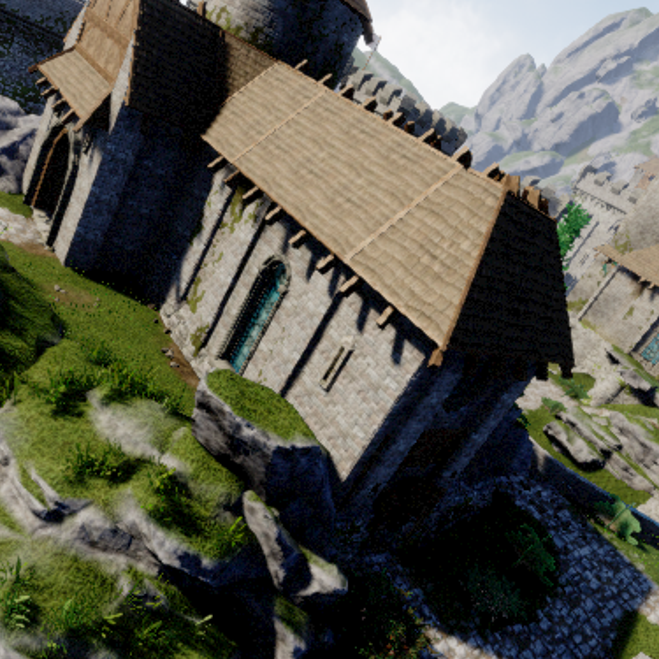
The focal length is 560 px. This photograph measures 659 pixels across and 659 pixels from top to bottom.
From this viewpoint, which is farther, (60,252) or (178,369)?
(60,252)

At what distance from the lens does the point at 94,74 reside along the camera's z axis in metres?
18.5

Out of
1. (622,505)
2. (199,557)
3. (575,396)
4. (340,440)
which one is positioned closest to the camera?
(199,557)

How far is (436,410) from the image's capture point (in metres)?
13.7

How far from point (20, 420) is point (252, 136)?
421 inches

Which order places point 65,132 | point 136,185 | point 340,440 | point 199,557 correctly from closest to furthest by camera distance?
point 199,557 < point 340,440 < point 136,185 < point 65,132

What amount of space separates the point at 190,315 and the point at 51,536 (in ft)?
30.4

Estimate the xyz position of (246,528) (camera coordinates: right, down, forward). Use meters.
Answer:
(-1.74, 4.15, 11.76)

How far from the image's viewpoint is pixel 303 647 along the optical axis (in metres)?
11.6

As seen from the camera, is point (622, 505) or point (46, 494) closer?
point (46, 494)

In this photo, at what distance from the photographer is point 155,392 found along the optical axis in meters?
13.6

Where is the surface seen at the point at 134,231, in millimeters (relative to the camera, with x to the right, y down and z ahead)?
(-6958, -3509, 19972)

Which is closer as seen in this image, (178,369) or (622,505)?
(178,369)

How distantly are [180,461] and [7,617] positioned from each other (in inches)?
152

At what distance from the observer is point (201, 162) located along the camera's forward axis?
19294 millimetres

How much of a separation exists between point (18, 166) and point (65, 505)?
1731 centimetres

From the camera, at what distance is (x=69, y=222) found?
745 inches

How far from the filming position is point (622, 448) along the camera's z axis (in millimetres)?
32637

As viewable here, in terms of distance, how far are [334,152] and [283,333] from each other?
208 inches

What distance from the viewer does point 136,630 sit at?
10132 millimetres

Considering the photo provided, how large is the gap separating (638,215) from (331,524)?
46.6 m

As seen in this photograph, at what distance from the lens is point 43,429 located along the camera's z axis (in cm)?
1153

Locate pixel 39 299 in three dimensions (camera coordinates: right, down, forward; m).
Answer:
(-8.07, -0.84, 15.59)
